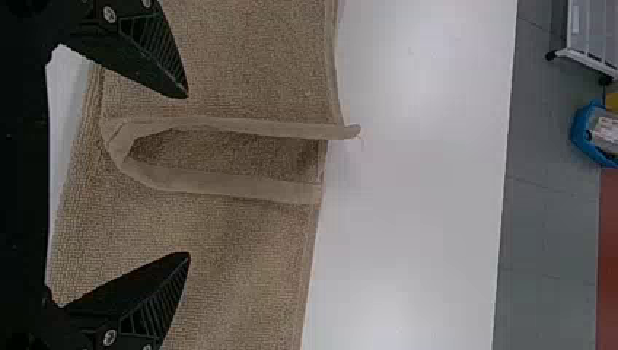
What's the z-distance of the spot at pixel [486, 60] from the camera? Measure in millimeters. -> 341 millimeters
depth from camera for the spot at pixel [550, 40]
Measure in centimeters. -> 156.0 centimeters
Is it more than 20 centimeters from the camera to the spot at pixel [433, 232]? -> yes
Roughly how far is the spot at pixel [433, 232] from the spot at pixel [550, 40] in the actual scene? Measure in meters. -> 1.801 meters
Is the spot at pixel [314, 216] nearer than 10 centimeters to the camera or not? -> no
